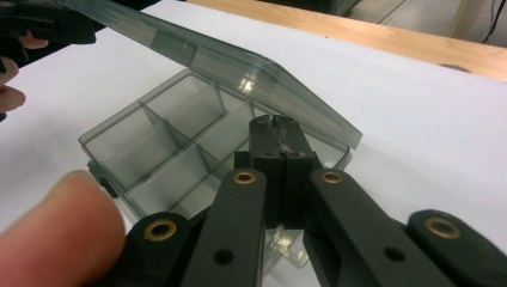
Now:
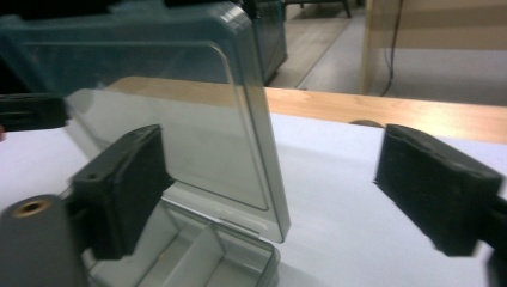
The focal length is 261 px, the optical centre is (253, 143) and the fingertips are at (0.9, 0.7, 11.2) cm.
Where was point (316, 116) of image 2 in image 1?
[400, 54]
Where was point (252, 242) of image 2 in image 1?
[329, 142]
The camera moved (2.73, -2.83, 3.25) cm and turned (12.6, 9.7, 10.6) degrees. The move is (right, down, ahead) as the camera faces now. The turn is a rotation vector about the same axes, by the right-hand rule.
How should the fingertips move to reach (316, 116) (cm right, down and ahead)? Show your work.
Match in image 1: (400, 54)
Lens distortion: small, but there's too little parallax to triangulate reliably
Depth ≈ 36.1 cm
Right of the camera = (x − centre x) × depth ÷ focal length = (316 − 253) × 36.1 ÷ 261 = 8.7 cm
Down from the camera = (y − centre y) × depth ÷ focal length = (116 − 143) × 36.1 ÷ 261 = -3.7 cm
Offset = (right, down, depth) − fingertips = (8.7, -3.7, 36.1) − (0.9, 0.7, 11.2) = (7.8, -4.4, 24.9) cm
Between the fingers? no
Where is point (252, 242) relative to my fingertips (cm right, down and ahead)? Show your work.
Match in image 1: (329, 142)
Lens distortion: small
With the camera's turn undone = (329, 142) rotated by (-12.6, -9.7, -10.6) degrees = (288, 189)
Disparity in y = 189 − 242 = -53 px
Pixels from centre = 189 − 143 = 46 px
Depth = (focal length × move down − pixels from centre × move ahead) ÷ disparity = (261 × (-2.83) − 46 × 3.25) ÷ (-53) = (-738.63 − 149.5) ÷ (-53) = -888.13 ÷ (-53) = 16.8 cm
Right of the camera = (x − centre x) × depth ÷ focal length = (252 − 253) × 16.8 ÷ 261 = -0.1 cm
Down from the camera = (y − centre y) × depth ÷ focal length = (242 − 143) × 16.8 ÷ 261 = 6.4 cm
Offset = (right, down, depth) − fingertips = (-0.1, 6.4, 16.8) − (0.9, 0.7, 11.2) = (-1.0, 5.7, 5.6) cm
Between the fingers? no
